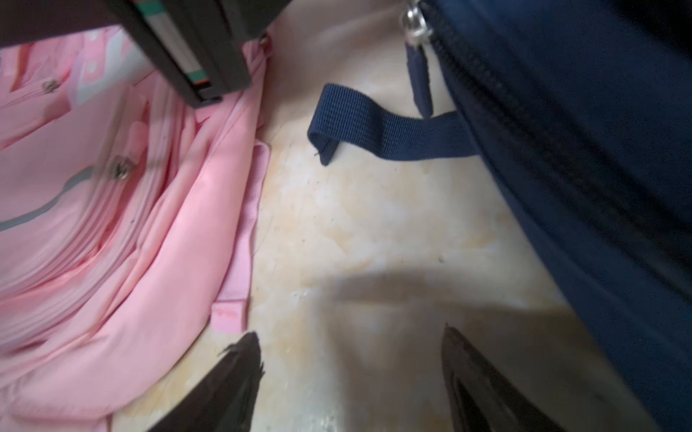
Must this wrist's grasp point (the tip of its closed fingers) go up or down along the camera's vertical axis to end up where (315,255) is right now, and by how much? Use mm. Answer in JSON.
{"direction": "up", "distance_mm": 28}

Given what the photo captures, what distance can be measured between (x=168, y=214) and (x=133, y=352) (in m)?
0.073

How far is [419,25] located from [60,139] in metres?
0.249

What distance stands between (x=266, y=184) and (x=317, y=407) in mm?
127

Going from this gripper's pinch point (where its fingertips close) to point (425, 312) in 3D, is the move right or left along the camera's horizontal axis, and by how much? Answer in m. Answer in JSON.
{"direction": "right", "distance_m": 0.036}

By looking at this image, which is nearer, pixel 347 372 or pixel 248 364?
pixel 248 364

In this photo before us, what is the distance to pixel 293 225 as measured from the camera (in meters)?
0.152

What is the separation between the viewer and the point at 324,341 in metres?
0.124

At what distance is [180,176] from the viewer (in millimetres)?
149

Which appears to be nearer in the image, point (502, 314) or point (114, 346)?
point (502, 314)

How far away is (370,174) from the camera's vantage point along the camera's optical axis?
14.3 cm

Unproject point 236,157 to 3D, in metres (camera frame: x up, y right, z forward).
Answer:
(0.034, -0.070, 0.156)

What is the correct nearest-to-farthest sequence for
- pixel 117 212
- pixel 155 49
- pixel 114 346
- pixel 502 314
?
pixel 155 49, pixel 502 314, pixel 114 346, pixel 117 212

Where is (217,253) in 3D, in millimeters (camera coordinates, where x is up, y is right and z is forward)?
(-23, -78, 148)

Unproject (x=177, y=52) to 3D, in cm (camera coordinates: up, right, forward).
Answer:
(5.1, -5.7, 8.2)

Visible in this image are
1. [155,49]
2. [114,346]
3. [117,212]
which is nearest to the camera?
[155,49]

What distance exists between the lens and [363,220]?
0.446ft

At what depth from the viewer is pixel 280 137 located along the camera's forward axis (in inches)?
7.15

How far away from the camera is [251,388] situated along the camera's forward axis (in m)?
0.093

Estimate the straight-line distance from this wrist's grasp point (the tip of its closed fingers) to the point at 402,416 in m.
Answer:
0.038

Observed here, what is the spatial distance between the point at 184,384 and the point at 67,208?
0.124m

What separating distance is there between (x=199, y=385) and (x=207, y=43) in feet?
0.337

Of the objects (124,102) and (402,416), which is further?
(124,102)

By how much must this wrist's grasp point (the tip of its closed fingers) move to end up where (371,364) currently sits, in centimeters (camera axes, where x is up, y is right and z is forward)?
(-1.4, 1.1, 1.7)

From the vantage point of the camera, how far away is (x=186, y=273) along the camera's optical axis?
141 mm

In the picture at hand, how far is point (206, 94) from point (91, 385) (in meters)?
0.155

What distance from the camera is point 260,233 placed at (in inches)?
6.28
